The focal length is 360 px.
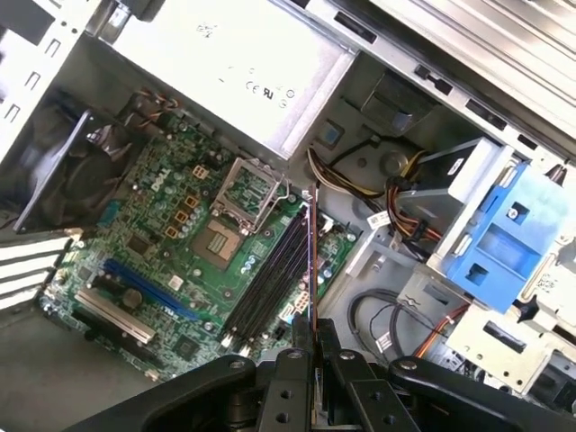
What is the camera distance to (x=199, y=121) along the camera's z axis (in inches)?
14.40

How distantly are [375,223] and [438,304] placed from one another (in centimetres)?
9.3

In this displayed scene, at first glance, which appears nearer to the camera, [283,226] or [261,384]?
[261,384]

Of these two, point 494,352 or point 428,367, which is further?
point 494,352

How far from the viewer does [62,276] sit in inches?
14.41

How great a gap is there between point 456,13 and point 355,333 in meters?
0.291

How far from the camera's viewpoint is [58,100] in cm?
21.8

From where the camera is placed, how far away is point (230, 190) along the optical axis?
0.359m

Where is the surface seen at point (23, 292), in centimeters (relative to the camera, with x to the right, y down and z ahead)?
(-25.9, 7.2, 34.4)

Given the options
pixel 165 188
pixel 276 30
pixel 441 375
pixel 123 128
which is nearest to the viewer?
pixel 441 375

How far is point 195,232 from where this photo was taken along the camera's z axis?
0.362m

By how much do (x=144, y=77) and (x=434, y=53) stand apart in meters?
0.204

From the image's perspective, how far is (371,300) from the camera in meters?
0.378

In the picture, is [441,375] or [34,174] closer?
[441,375]

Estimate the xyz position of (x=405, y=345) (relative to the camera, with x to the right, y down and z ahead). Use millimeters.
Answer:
(122, 131, 370)

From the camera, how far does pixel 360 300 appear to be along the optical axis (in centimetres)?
37.8

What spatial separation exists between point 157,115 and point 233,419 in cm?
29.4

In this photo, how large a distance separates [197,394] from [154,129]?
29.5 cm

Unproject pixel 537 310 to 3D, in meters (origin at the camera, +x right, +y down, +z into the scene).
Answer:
(0.152, 0.055, 0.214)

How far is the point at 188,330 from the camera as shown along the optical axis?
1.205 ft

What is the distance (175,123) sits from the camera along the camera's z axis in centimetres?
35.9

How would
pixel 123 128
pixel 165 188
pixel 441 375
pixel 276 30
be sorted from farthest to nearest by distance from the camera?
pixel 165 188
pixel 123 128
pixel 276 30
pixel 441 375

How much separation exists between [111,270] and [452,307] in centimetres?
33.2
